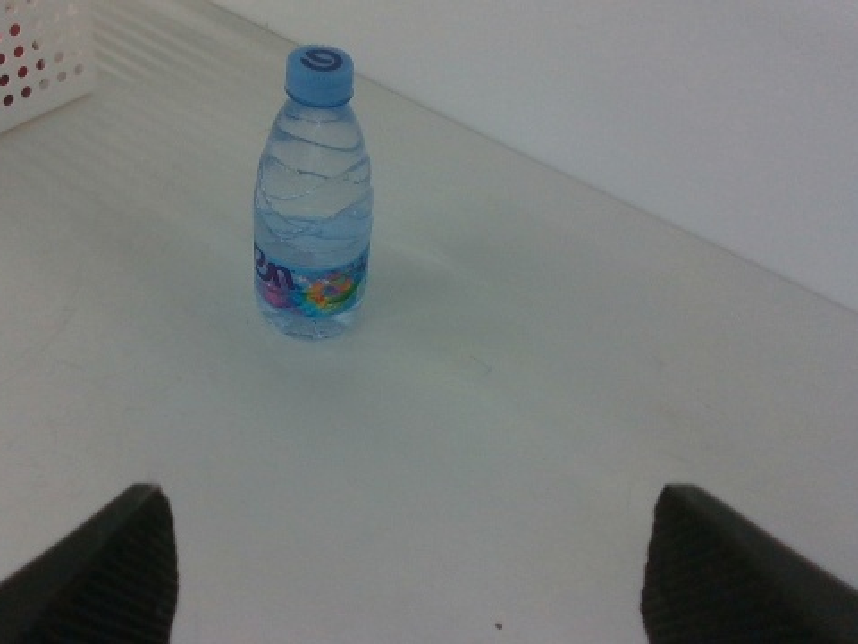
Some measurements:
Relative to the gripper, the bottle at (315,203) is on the left.
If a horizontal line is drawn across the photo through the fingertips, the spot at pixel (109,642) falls below it.
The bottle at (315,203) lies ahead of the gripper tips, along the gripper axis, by 0.303 m.
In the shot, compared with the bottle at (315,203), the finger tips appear lower.
